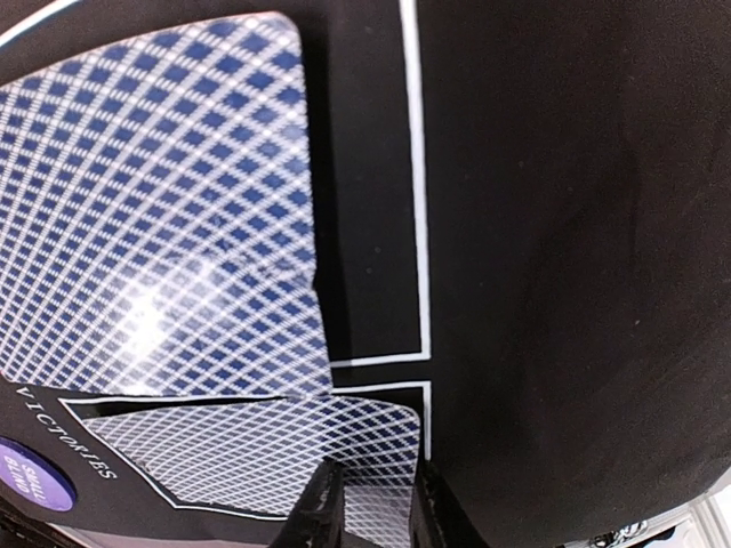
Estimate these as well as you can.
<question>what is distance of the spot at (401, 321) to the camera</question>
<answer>Roughly 2.4 in.</answer>
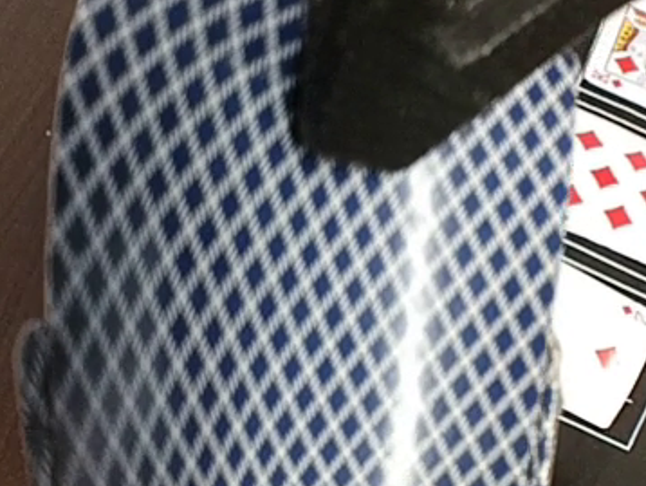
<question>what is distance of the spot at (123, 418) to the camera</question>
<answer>Roughly 1.9 in.</answer>
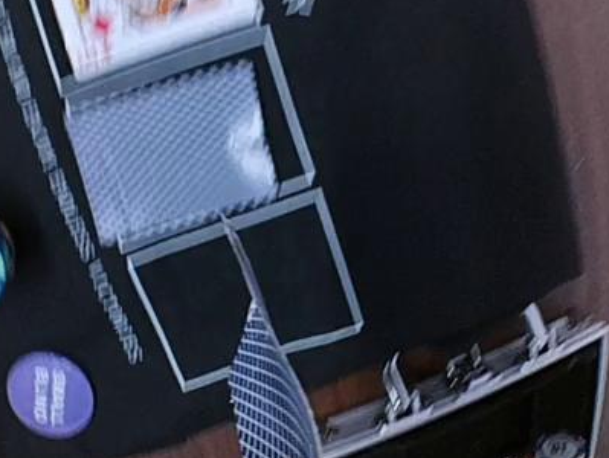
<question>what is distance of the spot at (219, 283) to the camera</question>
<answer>Roughly 9.7 in.</answer>
